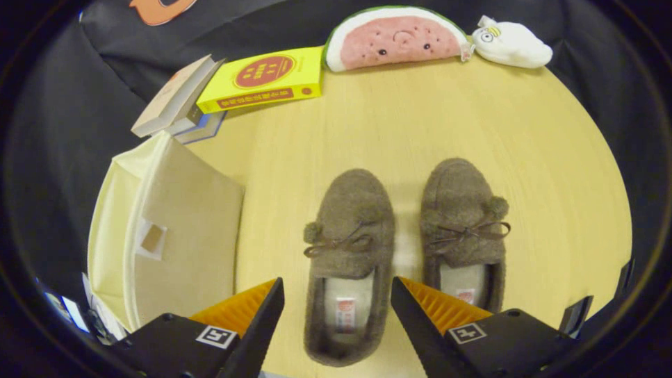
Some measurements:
The cream fabric storage box located at (x=169, y=240) sits 17.2 centimeters from the camera.
Depth-wise, of the yellow book located at (x=263, y=77) and the watermelon-slice plush located at (x=396, y=39), the nearer is the watermelon-slice plush.
In camera coordinates, the round wooden table located at (x=517, y=137) has a depth of 25.5 centimeters.
